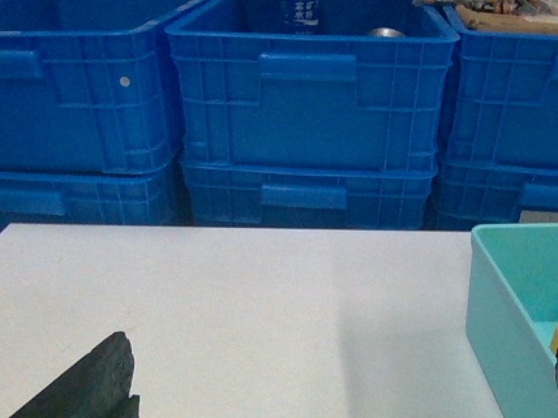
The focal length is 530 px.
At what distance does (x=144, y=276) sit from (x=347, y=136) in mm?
273

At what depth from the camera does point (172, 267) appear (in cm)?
55.5

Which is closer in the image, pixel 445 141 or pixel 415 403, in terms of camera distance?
pixel 415 403

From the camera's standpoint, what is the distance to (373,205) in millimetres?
643

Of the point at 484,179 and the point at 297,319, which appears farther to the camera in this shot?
the point at 484,179

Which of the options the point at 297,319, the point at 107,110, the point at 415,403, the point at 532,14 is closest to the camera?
the point at 415,403

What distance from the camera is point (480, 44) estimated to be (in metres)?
0.577

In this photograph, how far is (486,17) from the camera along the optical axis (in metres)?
0.701

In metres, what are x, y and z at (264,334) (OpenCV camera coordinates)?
(-0.013, 0.111, 0.464)

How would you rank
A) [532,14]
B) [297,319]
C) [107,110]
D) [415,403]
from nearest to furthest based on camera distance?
1. [415,403]
2. [297,319]
3. [107,110]
4. [532,14]

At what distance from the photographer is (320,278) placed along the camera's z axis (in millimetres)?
532

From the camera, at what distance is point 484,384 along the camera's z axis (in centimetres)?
40.0

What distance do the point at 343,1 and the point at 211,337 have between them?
67.4 cm

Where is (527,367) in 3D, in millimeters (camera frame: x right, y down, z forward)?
(155, 100, 319)

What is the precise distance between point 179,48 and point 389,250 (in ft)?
1.040

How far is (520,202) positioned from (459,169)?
86 millimetres

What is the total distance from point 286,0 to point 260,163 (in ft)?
1.163

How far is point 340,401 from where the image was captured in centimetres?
39.4

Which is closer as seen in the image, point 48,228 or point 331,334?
point 331,334

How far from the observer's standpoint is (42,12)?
0.873m

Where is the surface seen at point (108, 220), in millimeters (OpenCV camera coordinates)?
(-203, 15, 643)

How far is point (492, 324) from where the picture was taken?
14.80 inches

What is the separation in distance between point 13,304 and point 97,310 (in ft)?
0.271
